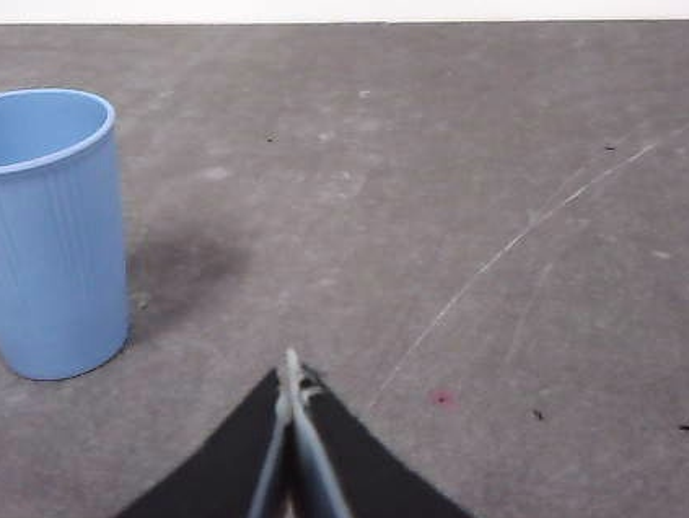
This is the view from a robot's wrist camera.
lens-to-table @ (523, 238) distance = 15.7 inches.
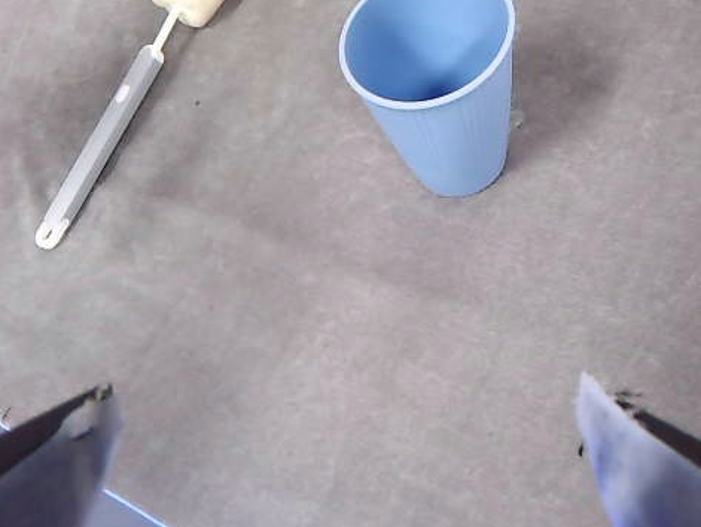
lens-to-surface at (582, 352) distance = 13.5 inches.
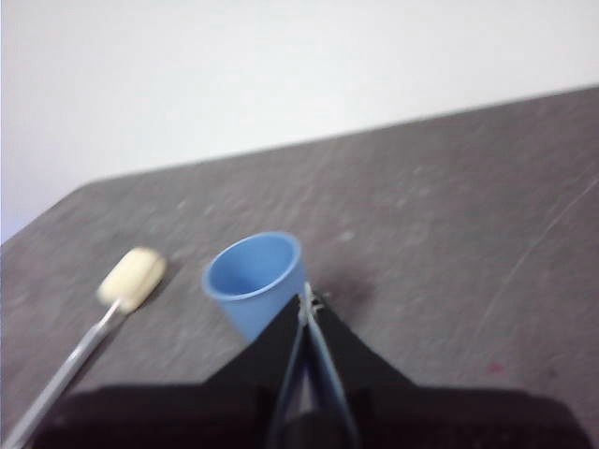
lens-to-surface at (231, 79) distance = 31.2 inches.
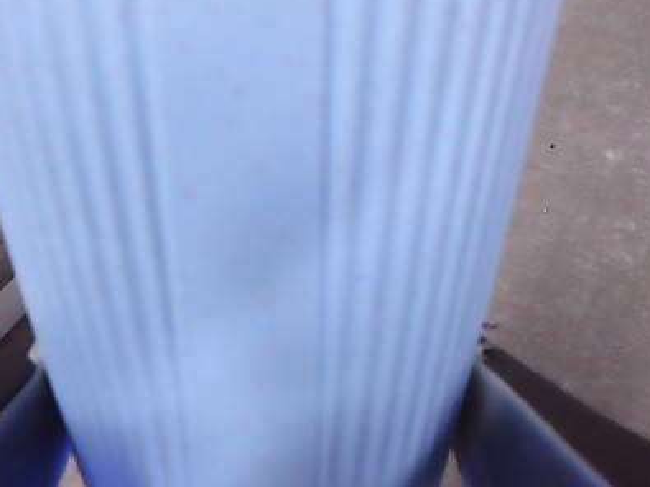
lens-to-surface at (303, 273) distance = 2.9 inches.
